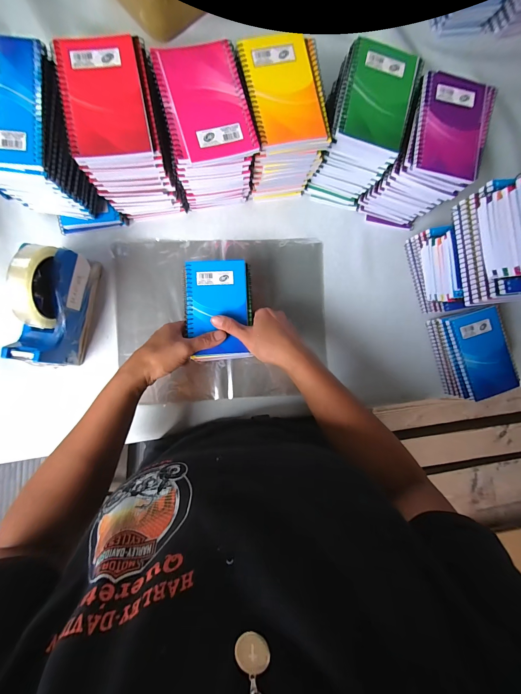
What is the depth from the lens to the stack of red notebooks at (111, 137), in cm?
36.8
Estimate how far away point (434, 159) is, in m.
0.370
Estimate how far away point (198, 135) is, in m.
0.335
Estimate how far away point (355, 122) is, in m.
0.364
